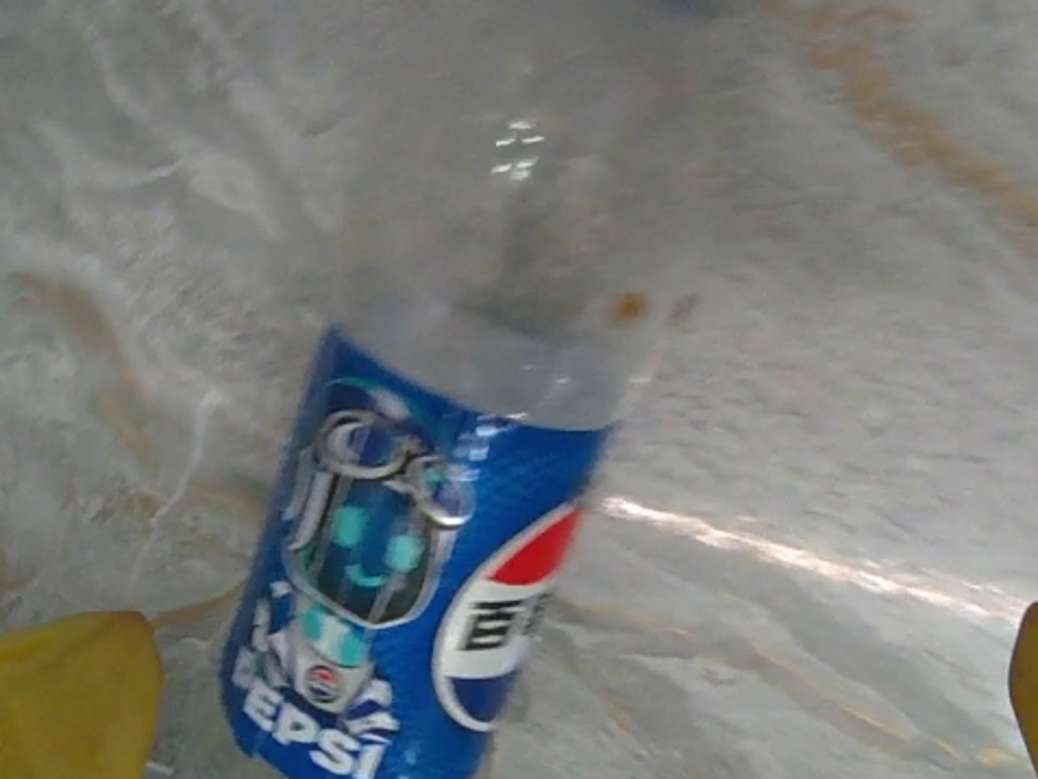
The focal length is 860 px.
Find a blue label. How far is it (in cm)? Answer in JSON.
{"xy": [423, 518], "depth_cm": 13.6}
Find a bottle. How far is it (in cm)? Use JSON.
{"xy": [521, 223], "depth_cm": 15.7}
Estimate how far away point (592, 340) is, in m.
0.154
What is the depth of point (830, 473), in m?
0.182
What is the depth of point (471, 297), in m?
0.147
